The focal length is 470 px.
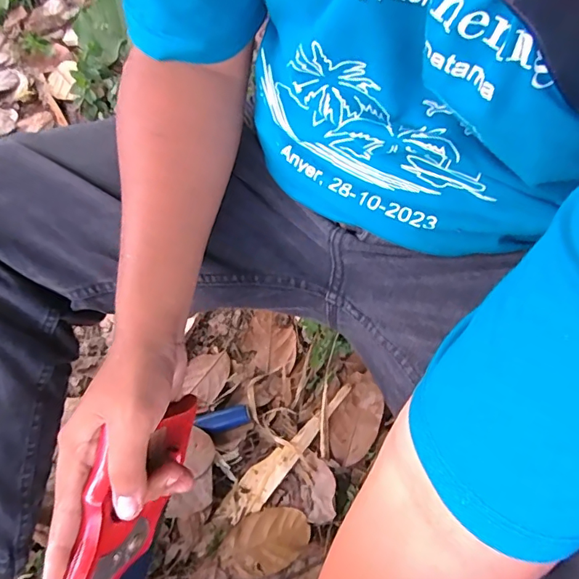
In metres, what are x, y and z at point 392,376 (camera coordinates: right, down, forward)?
(0.079, 0.066, 0.361)

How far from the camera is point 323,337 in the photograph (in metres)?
0.611

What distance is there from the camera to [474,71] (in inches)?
8.29

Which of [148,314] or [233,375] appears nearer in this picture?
[148,314]

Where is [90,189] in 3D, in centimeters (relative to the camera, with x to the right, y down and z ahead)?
(-17.3, -8.7, 41.2)

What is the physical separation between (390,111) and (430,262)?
0.368ft

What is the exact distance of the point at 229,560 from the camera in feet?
1.697

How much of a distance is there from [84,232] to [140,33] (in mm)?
168

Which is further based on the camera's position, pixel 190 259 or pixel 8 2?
pixel 8 2

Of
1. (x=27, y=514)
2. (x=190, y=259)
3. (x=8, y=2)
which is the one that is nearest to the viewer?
(x=190, y=259)

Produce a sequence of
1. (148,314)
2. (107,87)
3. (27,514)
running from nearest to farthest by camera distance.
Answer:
(148,314)
(27,514)
(107,87)

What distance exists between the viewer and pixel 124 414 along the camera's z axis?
0.965 ft

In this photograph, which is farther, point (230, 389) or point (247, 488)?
point (230, 389)

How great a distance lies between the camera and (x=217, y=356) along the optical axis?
643 mm

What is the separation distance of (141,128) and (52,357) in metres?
0.233

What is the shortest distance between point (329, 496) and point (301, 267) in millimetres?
293

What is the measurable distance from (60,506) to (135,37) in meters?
0.329

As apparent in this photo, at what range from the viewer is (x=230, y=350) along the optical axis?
2.146ft

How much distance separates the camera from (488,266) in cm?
30.9

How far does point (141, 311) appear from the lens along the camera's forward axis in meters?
0.332

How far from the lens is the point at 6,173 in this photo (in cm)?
40.3

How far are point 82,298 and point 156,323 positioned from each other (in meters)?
0.126

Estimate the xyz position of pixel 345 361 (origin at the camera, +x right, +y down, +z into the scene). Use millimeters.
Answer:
(76, 96, 635)
